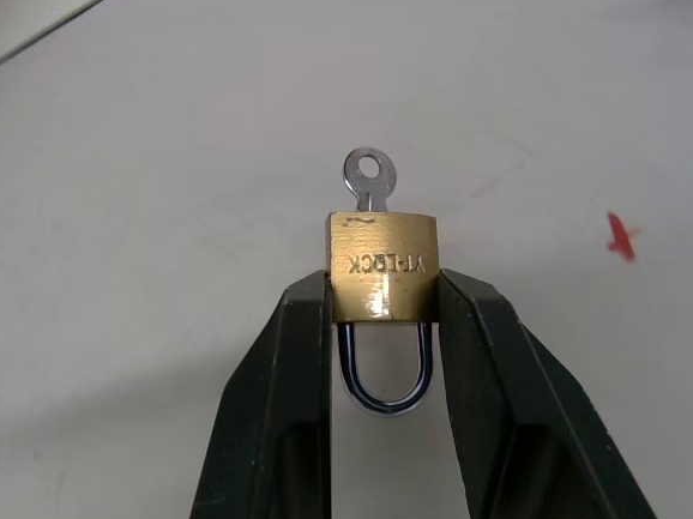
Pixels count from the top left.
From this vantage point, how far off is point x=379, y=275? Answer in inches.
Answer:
3.9 inches
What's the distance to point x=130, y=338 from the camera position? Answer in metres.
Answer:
0.127 metres
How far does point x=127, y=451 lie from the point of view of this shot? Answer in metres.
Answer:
0.113 metres
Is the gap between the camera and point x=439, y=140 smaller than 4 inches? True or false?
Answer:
false
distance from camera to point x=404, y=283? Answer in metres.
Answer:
0.098 metres
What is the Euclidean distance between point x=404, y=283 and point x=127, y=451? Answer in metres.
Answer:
0.079 metres
